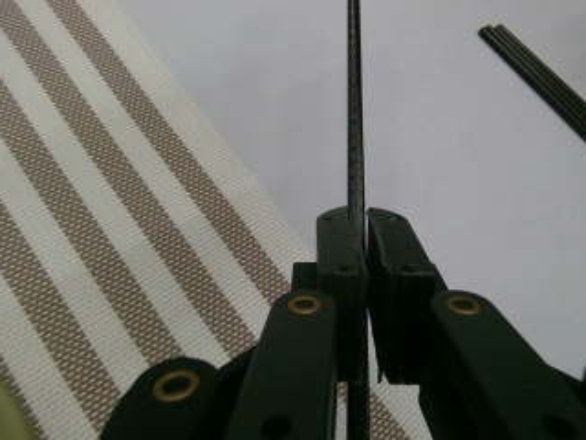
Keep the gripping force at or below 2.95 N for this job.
How far does the camera sit from the striped mat at (74, 230)?
=> 15.3 centimetres
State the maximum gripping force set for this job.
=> The maximum gripping force is 2.95 N.
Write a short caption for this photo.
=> Black gripper holding a thin dark rod
Is the surface at (83, 292) in excess of 6 centimetres from the lens?
=> yes
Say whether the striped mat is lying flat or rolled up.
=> lying flat
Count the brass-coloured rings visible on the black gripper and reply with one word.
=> Three
